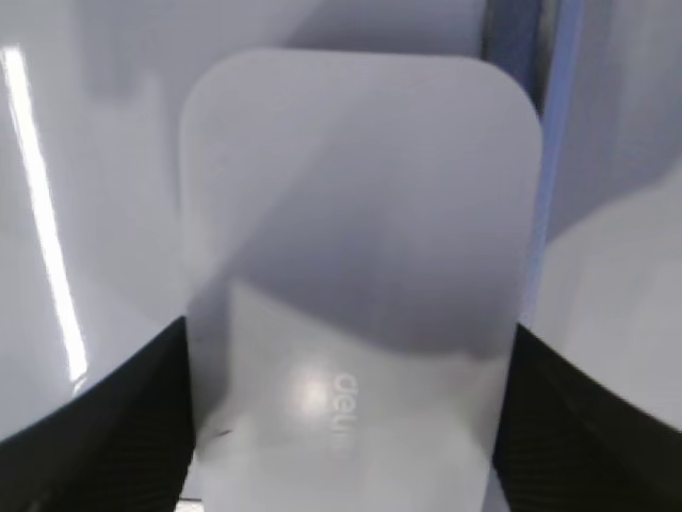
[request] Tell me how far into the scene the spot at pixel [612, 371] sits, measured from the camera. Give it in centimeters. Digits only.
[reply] 14.2
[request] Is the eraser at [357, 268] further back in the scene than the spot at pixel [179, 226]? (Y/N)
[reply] N.
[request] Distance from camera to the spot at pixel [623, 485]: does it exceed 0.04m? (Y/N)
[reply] Y.
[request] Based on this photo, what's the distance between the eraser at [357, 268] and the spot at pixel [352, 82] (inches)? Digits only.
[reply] 1.2
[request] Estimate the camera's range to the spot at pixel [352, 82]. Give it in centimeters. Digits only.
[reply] 8.5
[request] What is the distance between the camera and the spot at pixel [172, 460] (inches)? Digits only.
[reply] 4.0
